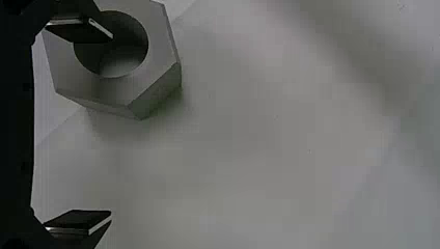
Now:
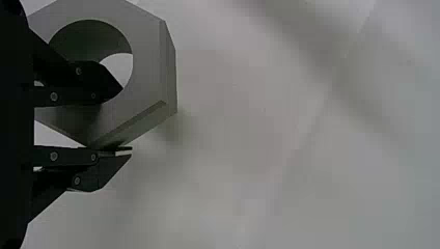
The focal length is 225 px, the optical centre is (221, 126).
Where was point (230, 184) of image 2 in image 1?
[259, 234]
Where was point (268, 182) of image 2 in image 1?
[304, 237]
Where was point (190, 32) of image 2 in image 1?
[232, 51]
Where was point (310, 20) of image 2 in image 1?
[375, 44]
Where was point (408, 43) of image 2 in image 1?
out of view
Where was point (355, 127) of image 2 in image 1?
[420, 180]
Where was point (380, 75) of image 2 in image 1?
out of view
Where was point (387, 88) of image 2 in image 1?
out of view
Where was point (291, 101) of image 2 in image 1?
[342, 141]
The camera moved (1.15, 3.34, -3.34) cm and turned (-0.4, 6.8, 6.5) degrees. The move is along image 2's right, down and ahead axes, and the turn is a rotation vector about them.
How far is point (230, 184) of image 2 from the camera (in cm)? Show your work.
Match in image 1: (259, 234)
Lens distortion: small
With the camera's turn undone = (259, 234) rotated by (0.4, -6.8, -6.5) degrees = (244, 227)
Parallax in y = 227 - 184 = 43 px
Pixels from centre = 227 - 126 = 101 px
Depth = (focal length × move down - pixels from centre × move ahead) / parallax = (225 × 3.34 - 101 × (-3.34)) / 43 = (751.5 - (-337.34)) / 43 = 1088.84 / 43 = 25.3 cm
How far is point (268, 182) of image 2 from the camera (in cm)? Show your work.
Match in image 1: (304, 237)
Lens distortion: small
With the camera's turn undone = (304, 237) rotated by (0.4, -6.8, -6.5) degrees = (286, 223)
Parallax in y = 223 - 182 = 41 px
Pixels from centre = 223 - 126 = 97 px
Depth = (focal length × move down - pixels from centre × move ahead) / parallax = (225 × 3.34 - 97 × (-3.34)) / 41 = (751.5 - (-323.98)) / 41 = 1075.48 / 41 = 26.2 cm
